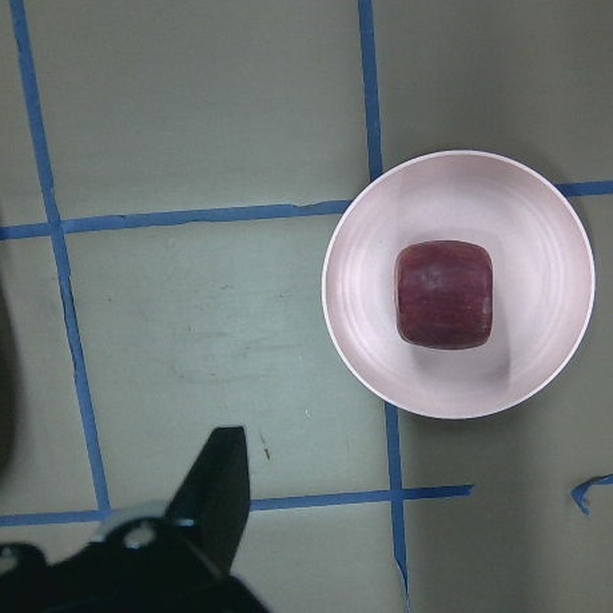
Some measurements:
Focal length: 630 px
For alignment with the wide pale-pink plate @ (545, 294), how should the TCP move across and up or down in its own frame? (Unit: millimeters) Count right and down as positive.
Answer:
(99, 29)
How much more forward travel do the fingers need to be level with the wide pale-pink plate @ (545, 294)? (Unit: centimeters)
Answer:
31.3
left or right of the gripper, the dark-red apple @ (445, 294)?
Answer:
right
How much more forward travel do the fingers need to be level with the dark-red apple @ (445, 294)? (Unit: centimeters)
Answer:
23.8
